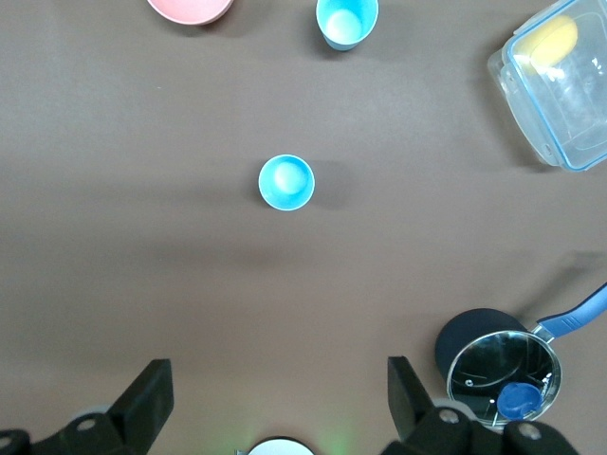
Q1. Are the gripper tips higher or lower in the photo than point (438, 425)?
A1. higher

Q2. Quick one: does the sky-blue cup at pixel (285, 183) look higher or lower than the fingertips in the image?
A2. higher

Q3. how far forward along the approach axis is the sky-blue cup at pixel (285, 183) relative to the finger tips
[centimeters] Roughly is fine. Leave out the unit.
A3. 43

